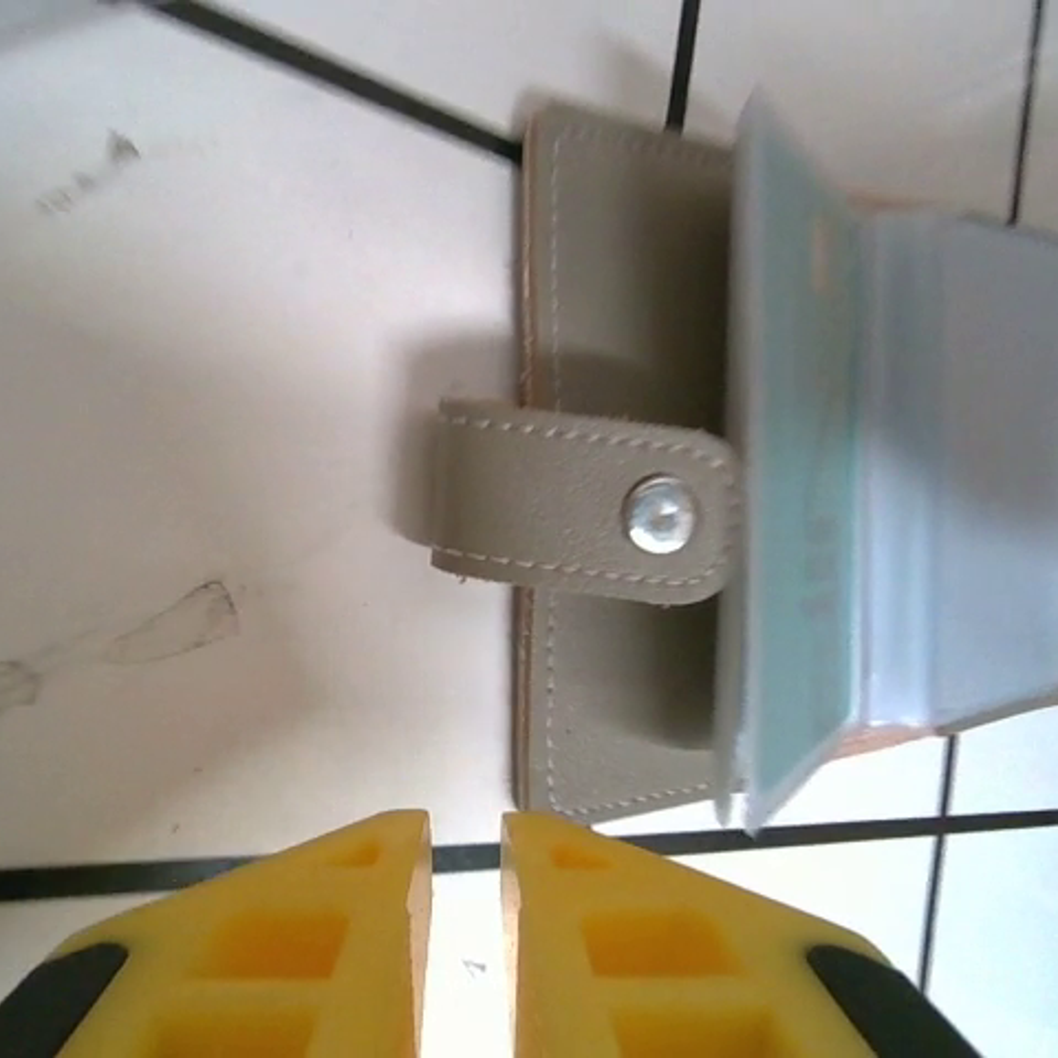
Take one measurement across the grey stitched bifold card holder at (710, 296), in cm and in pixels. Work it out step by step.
Physical size ≈ 8.8 cm
Edge pixels: (740, 789), (794, 143)
Size in the image = √((794 − 740)² + (789 − 143)²) = 648 px
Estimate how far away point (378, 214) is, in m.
0.112
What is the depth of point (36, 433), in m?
0.093
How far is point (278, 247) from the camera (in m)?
0.105
